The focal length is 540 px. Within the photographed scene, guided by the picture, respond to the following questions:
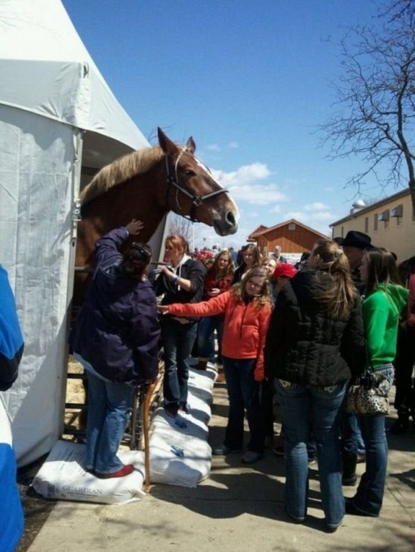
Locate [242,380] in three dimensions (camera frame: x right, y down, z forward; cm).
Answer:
(31, 93, 478)

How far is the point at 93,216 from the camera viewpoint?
15.5 ft

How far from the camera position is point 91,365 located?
3795 mm

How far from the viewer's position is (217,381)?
26.8 ft

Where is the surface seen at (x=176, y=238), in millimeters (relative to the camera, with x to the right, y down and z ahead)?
(-288, -355, 5020)

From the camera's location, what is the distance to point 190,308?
4648 millimetres

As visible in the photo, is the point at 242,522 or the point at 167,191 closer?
the point at 242,522

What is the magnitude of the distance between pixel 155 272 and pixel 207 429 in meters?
1.63

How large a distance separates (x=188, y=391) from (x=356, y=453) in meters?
2.17

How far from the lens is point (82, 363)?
3910mm

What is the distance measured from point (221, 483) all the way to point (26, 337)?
191 centimetres

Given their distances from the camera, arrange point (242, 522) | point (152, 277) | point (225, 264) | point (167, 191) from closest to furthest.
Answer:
1. point (242, 522)
2. point (167, 191)
3. point (152, 277)
4. point (225, 264)

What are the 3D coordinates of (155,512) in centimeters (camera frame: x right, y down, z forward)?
(-36, 162, 368)

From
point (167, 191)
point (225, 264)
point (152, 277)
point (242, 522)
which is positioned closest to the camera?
point (242, 522)

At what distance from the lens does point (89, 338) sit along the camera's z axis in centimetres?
377

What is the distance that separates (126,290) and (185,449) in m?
1.58

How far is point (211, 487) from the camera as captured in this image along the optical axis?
416cm

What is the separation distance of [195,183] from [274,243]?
148ft

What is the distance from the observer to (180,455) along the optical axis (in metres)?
4.34

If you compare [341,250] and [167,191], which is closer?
[341,250]

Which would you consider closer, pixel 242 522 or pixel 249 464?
pixel 242 522

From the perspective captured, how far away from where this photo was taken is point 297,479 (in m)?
3.59

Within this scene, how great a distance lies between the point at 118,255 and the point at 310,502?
2334mm
